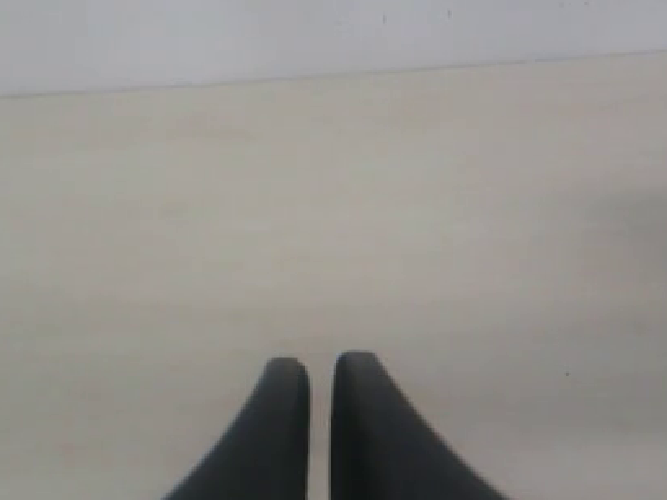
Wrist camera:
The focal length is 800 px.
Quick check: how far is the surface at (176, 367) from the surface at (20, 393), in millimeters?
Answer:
74 millimeters
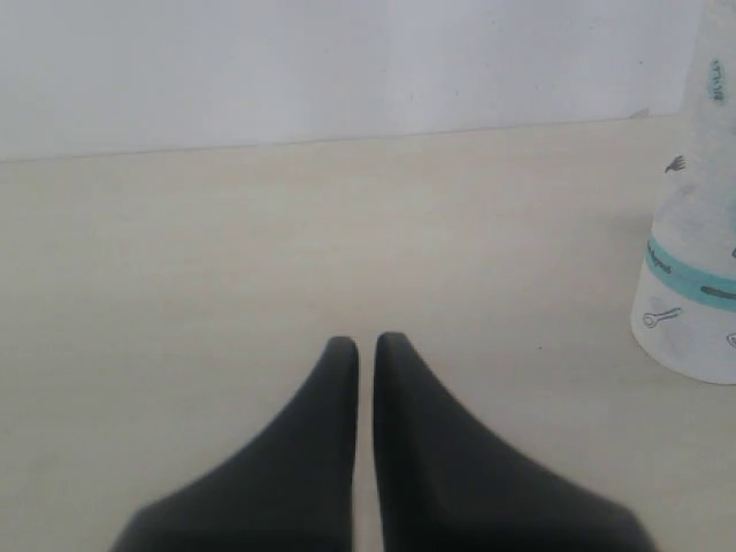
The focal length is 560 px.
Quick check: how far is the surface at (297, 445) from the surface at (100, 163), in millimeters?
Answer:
681 millimeters
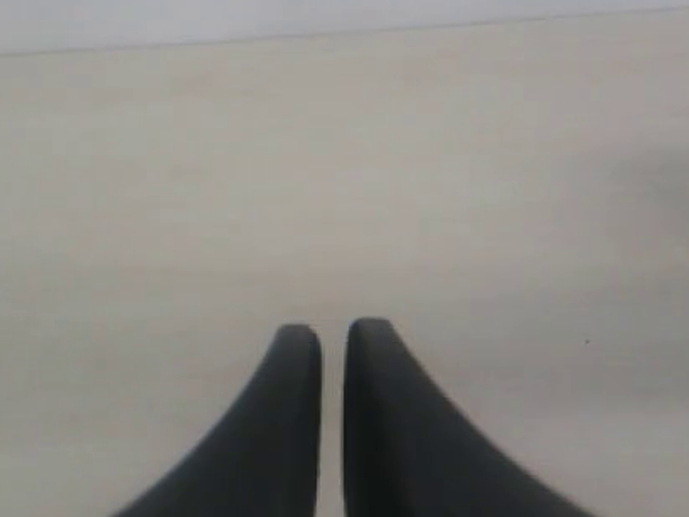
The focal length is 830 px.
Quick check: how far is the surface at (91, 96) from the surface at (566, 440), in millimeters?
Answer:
433 millimeters
